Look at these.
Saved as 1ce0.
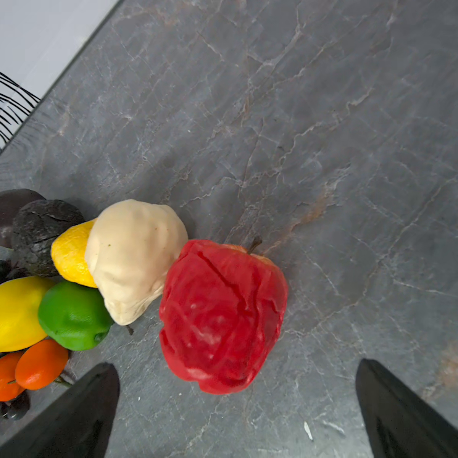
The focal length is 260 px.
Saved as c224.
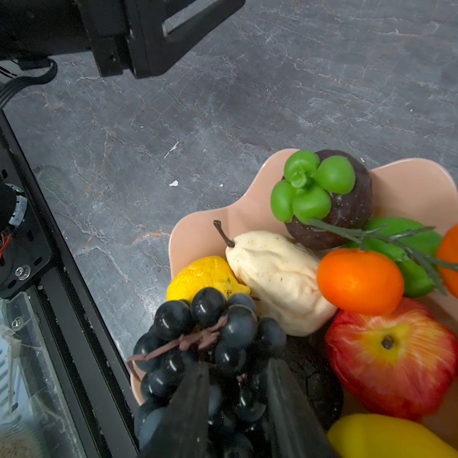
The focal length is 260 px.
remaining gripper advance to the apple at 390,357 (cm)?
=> ~3.1 centimetres
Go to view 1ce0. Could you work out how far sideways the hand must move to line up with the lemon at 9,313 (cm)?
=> 20.1 centimetres left
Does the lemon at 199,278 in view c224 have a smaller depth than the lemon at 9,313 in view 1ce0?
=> Yes
